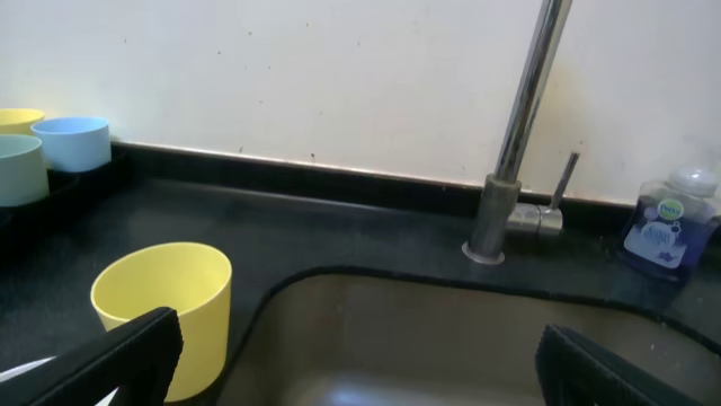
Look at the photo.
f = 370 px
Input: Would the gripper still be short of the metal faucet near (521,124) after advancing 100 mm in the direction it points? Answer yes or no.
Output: yes
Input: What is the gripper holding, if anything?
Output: Nothing
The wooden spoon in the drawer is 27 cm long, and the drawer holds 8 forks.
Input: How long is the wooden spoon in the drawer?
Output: 27 cm
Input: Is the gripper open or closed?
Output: The gripper is open.
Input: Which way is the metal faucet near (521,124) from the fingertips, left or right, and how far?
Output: right 163 mm
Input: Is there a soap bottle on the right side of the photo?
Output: Yes, there is a soap bottle on the right side.
